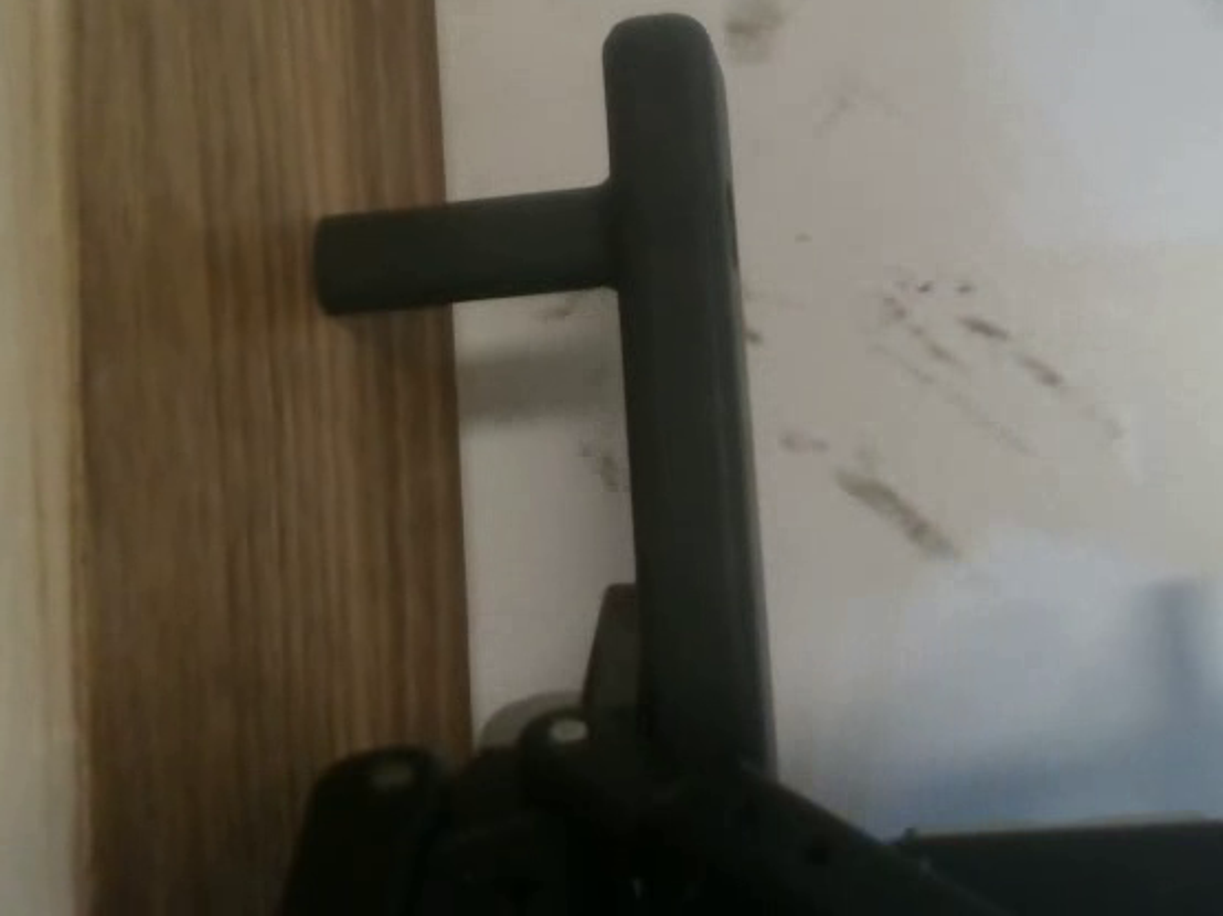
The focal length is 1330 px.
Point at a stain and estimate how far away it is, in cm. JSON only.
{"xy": [753, 5], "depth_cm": 24.2}
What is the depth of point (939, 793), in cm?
22.2
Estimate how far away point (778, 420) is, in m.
0.233
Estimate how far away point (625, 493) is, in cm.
23.6
